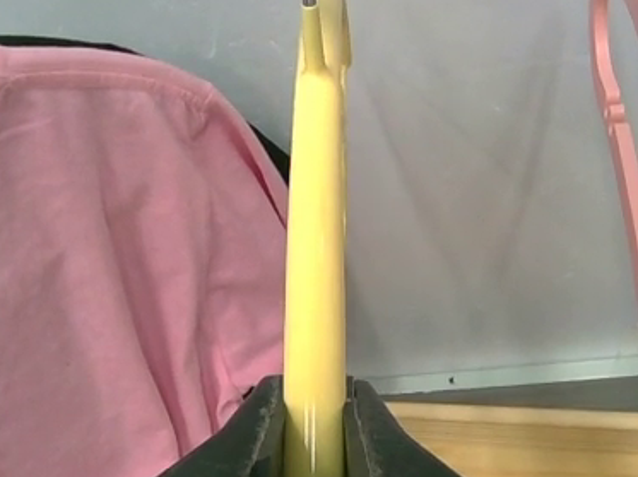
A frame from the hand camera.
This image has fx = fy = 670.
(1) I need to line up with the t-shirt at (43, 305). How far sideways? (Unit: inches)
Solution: 5.6 inches to the left
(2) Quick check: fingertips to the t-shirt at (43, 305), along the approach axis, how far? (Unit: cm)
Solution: 13.9 centimeters
